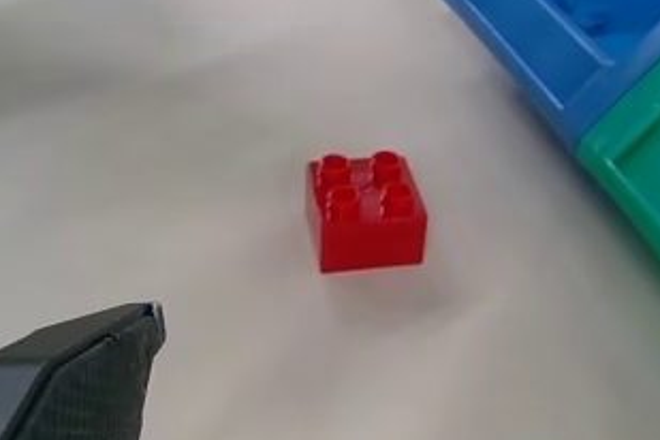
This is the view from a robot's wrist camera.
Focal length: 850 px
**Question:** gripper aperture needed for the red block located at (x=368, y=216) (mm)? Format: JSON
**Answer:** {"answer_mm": 34}

